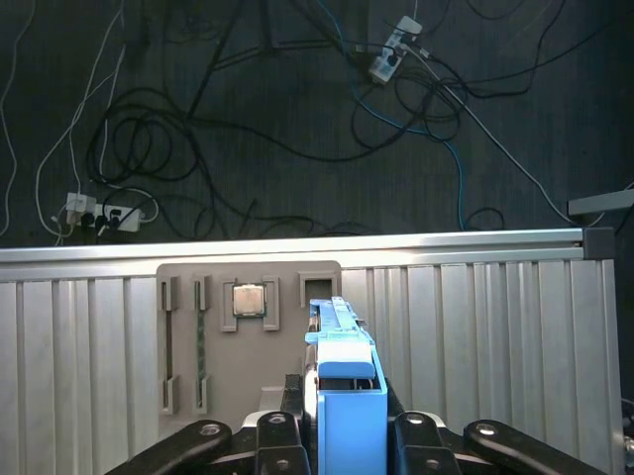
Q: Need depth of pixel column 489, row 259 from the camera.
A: 1.5 ft
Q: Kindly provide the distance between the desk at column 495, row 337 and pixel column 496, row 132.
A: 3.2 ft
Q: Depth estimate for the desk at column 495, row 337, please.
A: 1.5 ft
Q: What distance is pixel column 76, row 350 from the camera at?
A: 1.4 ft
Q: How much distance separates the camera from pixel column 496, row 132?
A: 4.1 ft
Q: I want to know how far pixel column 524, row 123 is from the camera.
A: 4.1 ft
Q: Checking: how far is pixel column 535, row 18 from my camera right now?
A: 4.1 ft
